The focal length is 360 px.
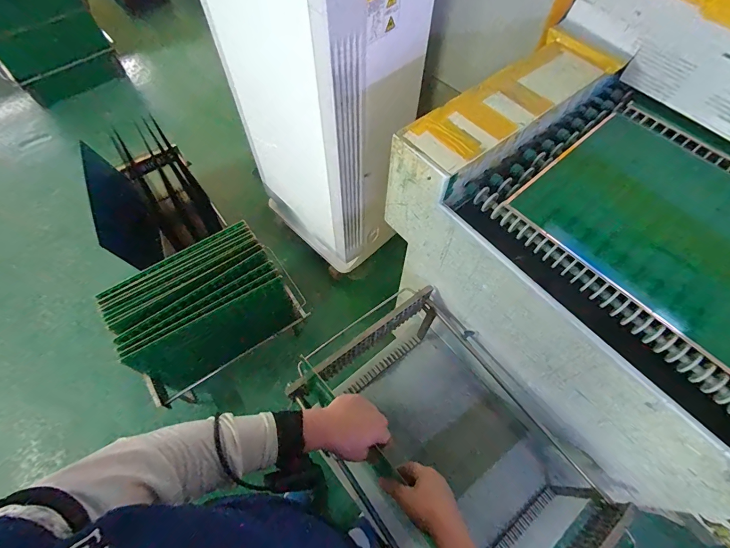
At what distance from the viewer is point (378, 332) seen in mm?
879

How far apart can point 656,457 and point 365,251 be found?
1281 millimetres

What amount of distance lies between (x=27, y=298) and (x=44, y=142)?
3.412ft

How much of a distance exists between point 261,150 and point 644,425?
1592 mm

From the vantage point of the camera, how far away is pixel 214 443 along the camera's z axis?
44.4 cm

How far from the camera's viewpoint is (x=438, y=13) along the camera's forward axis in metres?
1.086

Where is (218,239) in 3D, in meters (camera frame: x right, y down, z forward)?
(-0.542, -0.128, 1.346)

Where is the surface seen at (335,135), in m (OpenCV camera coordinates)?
(-0.083, -0.388, 1.015)

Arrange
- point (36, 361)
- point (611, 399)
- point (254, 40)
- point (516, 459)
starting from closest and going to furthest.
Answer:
point (611, 399), point (516, 459), point (254, 40), point (36, 361)

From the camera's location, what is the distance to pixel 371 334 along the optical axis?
2.790 ft

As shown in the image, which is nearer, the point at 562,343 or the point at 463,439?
the point at 562,343

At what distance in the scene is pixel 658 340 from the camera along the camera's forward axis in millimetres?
588

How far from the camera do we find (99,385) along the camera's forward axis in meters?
1.609

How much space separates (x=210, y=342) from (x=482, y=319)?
1002 millimetres

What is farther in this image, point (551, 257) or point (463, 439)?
point (463, 439)

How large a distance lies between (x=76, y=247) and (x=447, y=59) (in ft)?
6.302

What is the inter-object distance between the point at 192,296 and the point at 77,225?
110.9 cm

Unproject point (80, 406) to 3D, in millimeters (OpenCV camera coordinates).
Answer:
(-1235, 574, 1575)

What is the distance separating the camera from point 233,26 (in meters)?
1.196

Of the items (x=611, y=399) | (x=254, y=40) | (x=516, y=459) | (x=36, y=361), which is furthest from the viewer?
(x=36, y=361)

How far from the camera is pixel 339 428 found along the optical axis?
527 mm

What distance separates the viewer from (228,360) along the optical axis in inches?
54.94
